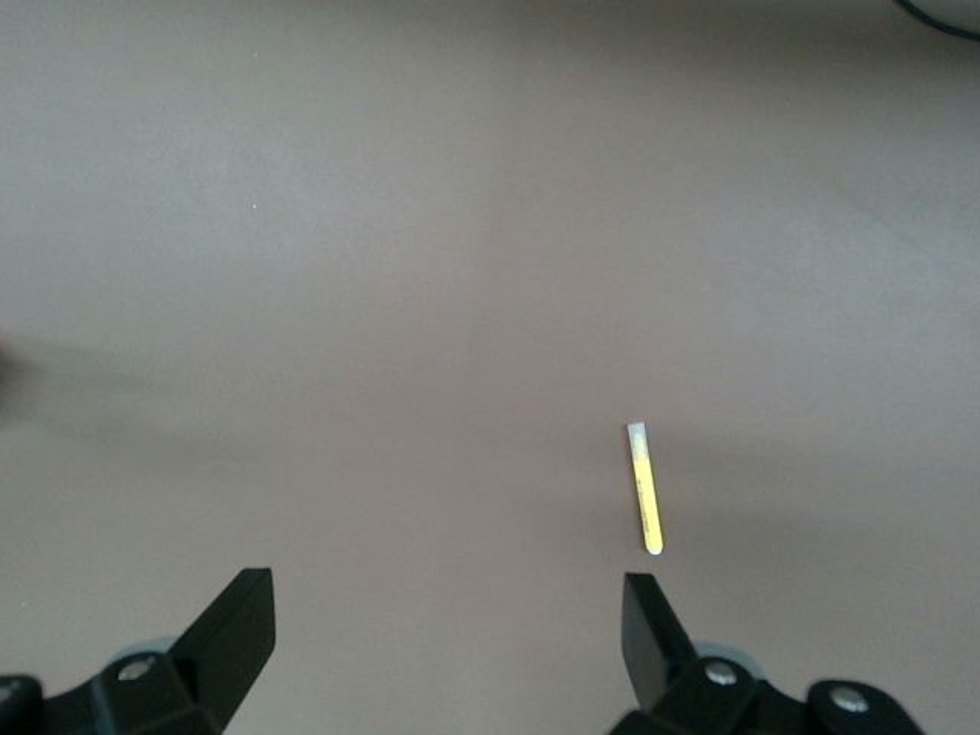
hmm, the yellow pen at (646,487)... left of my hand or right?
Going by the photo, right.
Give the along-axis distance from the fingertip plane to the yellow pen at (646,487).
That'd be 404 mm.
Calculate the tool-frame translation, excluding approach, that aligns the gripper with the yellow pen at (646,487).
The gripper should go 164 mm right and 103 mm down.
